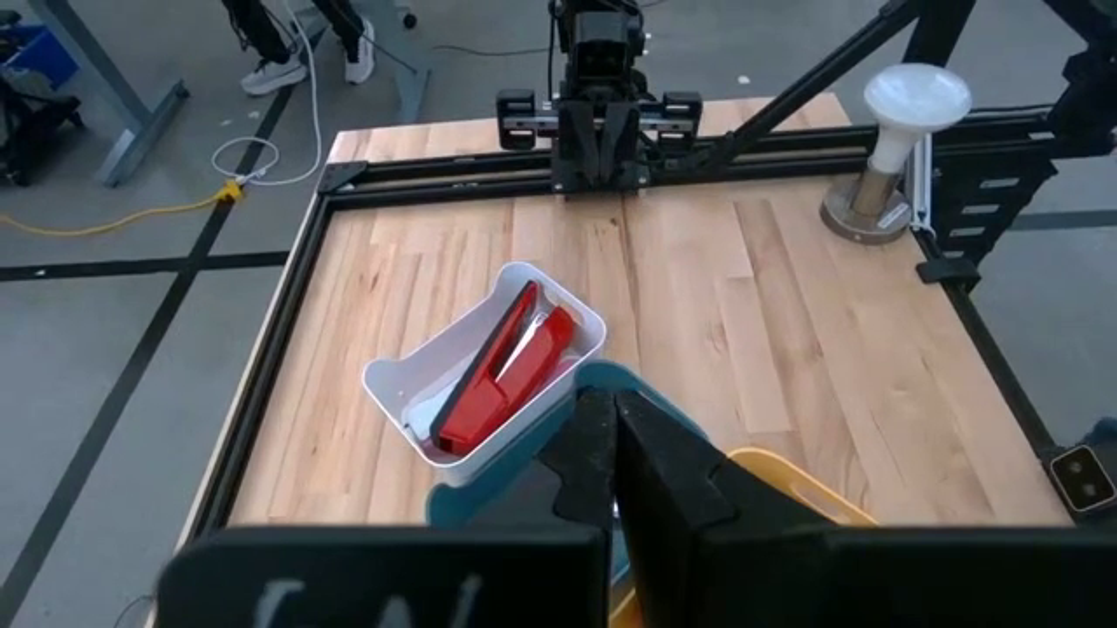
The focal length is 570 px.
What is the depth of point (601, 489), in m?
0.066
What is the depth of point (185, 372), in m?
1.689
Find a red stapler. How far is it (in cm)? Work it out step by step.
Location: (526, 346)
Endpoints: (476, 357), (530, 395)
Size in pixels = sqrt((530 - 476)^2 + (395 - 357)^2) = 66 px
Physical size: about 5.9 cm
Depth = focal length * physical size / size in pixels = 570 * 5.9 / 66 = 51.0 cm
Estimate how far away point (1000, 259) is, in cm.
174.3
